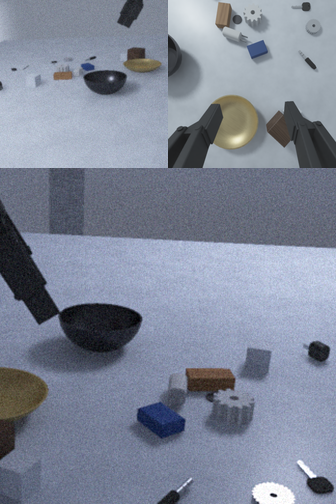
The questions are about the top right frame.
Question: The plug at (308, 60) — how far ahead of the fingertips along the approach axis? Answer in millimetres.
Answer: 170 mm

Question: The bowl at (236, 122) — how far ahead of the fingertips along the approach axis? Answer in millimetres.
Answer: 97 mm

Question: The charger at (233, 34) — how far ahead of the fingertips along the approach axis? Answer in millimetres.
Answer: 194 mm

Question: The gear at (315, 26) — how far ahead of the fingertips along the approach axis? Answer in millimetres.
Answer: 218 mm

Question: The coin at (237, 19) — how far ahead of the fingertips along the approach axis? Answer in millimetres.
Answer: 239 mm

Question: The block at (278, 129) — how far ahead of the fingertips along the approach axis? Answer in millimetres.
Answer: 54 mm

